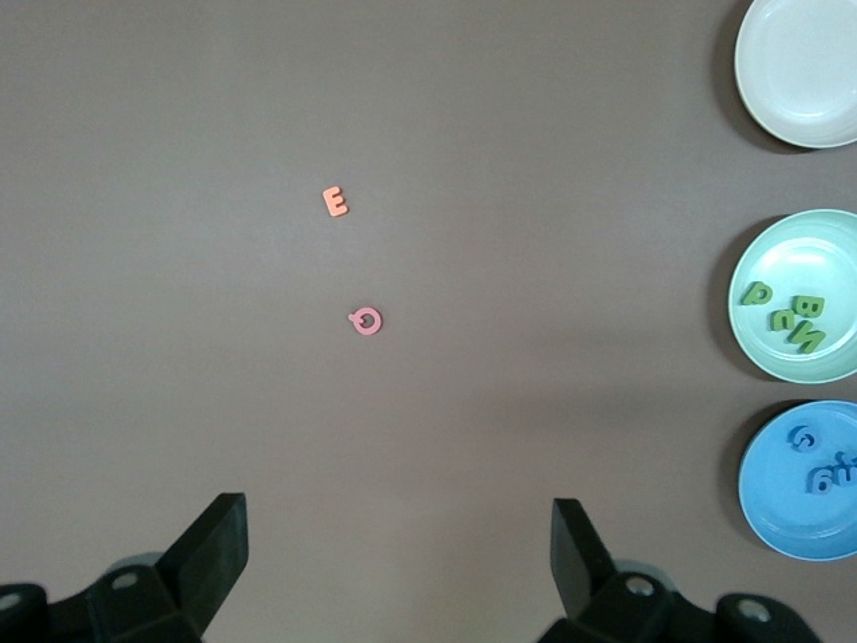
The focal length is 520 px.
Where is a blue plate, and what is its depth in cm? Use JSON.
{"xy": [798, 468], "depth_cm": 62.2}
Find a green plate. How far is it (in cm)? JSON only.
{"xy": [793, 291], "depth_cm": 60.1}
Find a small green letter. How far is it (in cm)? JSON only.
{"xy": [759, 294], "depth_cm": 59.7}
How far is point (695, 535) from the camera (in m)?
0.64
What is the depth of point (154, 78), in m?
0.60
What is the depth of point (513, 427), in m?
0.63
